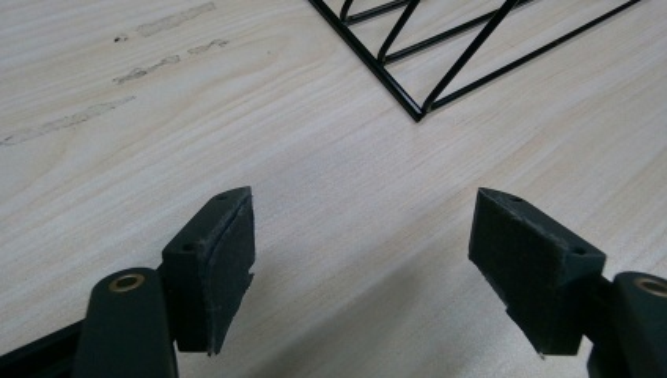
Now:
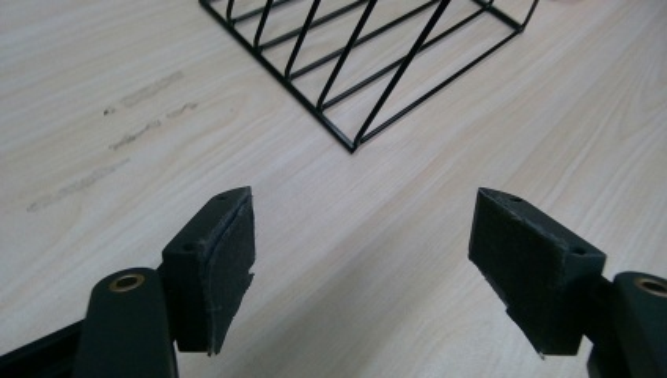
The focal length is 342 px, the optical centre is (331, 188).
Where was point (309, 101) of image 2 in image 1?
[368, 52]
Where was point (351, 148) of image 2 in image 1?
[418, 115]
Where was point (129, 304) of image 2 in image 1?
on the gripper
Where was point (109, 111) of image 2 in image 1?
[121, 38]
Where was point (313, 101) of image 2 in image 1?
[374, 52]
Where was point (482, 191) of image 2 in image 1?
on the gripper
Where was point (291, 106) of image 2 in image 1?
[345, 55]
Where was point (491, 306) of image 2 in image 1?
hidden
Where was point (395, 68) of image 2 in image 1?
[482, 24]
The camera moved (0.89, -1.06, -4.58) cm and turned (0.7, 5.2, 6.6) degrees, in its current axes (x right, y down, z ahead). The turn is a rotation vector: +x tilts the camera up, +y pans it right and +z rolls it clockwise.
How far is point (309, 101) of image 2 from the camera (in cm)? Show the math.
In image 1: (368, 52)
Lens distortion: small
Without the rotation = (368, 52) rotated by (-0.7, -5.2, -6.6) degrees = (321, 56)
Shift in y = 56 - 101 = -45 px
Pixels from centre = 56 - 188 = -132 px
Depth = (focal length × move down - pixels from centre × move ahead) / shift = (342 × (-1.06) - (-132) × (-4.58)) / (-45) = (-362.52 - 604.56) / (-45) = -967.08 / (-45) = 21.5 cm
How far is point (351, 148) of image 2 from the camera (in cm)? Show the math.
In image 1: (418, 115)
Lens distortion: small
Without the rotation = (418, 115) rotated by (-0.7, -5.2, -6.6) degrees = (377, 113)
Shift in y = 113 - 148 = -35 px
Pixels from centre = 113 - 188 = -75 px
Depth = (focal length × move down - pixels from centre × move ahead) / shift = (342 × (-1.06) - (-75) × (-4.58)) / (-35) = (-362.52 - 343.5) / (-35) = -706.02 / (-35) = 20.2 cm
